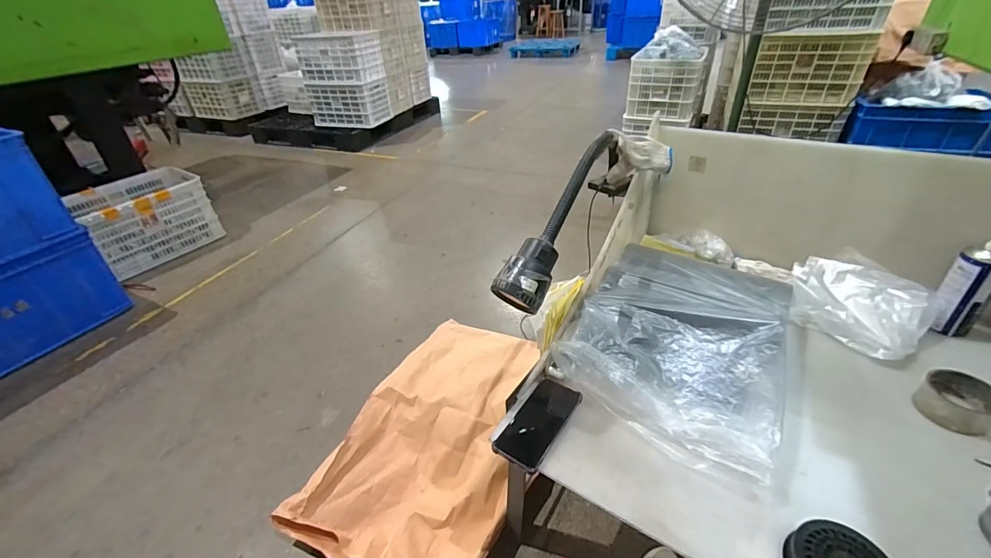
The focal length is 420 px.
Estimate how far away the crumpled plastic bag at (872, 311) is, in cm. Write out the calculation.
Edge pixels: (792, 268), (926, 332)
True size ~ 28.1 cm
Size in the image = sqrt((926 - 792)**2 + (332 - 268)**2) = 148 px
Distance = focal length * true size / size in the image = 420 * 28.1 / 148 = 79.7 cm
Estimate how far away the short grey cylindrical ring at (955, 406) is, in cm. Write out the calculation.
Edge pixels: (911, 400), (990, 400)
True size ~ 11.8 cm
Size in the image = 990 - 911 = 79 px
Distance = focal length * true size / size in the image = 420 * 11.8 / 79 = 62.7 cm
